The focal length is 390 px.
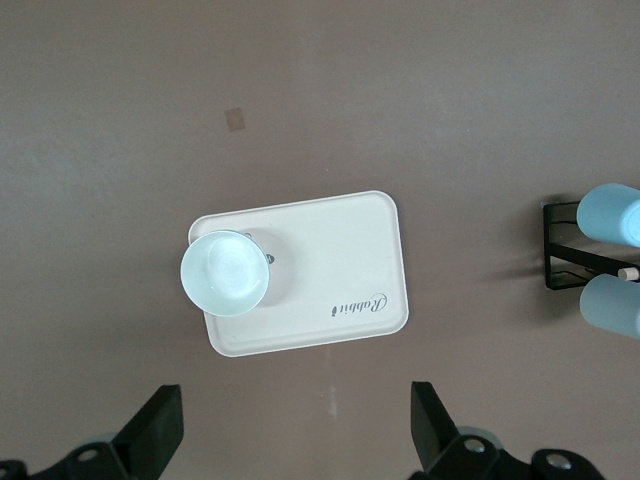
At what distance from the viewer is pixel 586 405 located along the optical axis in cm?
63.0

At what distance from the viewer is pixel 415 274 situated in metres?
0.590

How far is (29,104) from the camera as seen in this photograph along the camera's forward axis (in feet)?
1.776

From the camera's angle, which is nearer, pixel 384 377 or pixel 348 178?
pixel 348 178

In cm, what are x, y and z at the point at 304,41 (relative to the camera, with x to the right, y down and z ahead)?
(-2.6, -28.1, 53.4)

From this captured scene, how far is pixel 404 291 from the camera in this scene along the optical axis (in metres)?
0.592

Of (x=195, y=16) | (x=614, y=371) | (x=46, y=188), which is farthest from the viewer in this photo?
(x=614, y=371)

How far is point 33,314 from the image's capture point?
0.590 meters

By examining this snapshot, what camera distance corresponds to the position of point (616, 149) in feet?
1.853

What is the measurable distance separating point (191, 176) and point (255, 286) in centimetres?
18.5

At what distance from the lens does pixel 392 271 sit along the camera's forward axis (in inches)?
23.08

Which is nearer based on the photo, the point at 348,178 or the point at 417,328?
the point at 348,178

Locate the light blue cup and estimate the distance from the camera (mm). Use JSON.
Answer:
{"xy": [610, 212], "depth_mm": 447}

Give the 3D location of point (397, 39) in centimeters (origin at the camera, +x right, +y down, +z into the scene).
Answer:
(10.3, -28.5, 53.5)

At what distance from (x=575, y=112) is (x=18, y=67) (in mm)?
789

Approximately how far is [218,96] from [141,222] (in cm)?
21.5

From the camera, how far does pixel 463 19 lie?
0.533 metres

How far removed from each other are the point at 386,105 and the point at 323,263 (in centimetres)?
24.5
